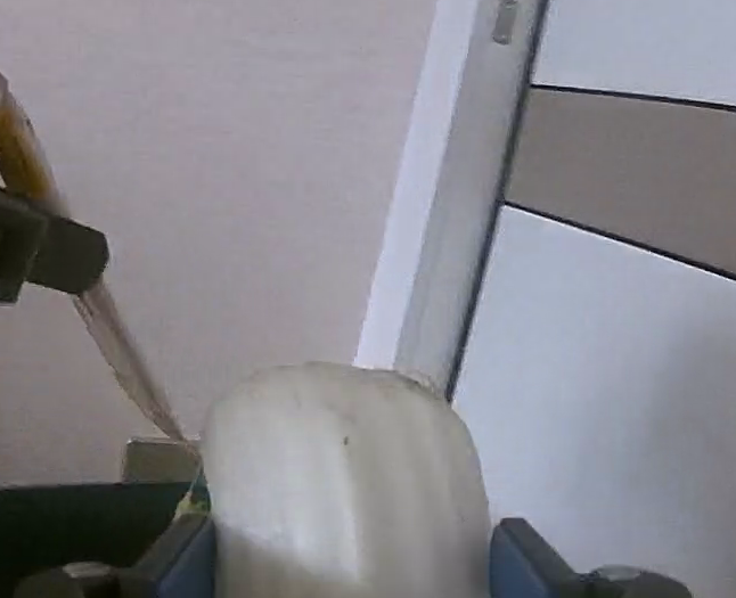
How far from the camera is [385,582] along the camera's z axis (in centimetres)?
12.3

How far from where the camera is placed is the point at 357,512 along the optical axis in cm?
12.6

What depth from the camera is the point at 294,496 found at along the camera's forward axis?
12.8 centimetres

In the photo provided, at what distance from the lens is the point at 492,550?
0.131m

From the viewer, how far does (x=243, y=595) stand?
4.94 inches

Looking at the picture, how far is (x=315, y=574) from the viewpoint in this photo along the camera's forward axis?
12.2 centimetres
